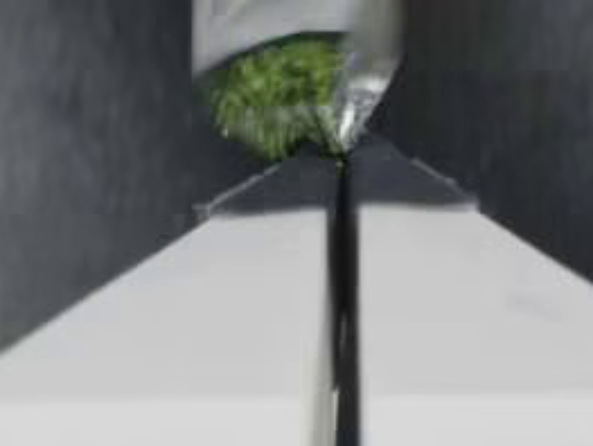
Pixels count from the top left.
Work out how far the spot at (x=183, y=176) is from the spot at (x=37, y=37). I need it in inches. Digits only. 1.9
From this vantage point, how far off is the spot at (x=479, y=122)? I need it in inches. Digits only. 13.7
Depth reading at the spot at (x=32, y=143)? I need it in inches. Digits only. 13.4
What's the distance from my viewpoint to the spot at (x=183, y=176)? I need it in inches. Digits only. 13.4
What's the range from the camera to the spot at (x=93, y=102)? I need it in inches. Digits only. 13.5
what's the real distance the spot at (x=501, y=5) to the spot at (x=479, y=122)
I need it in inches. Digits only. 1.2
For the log: distance between the spot at (x=32, y=143) and the spot at (x=93, y=102)? I need it in inches. Digits only. 0.7
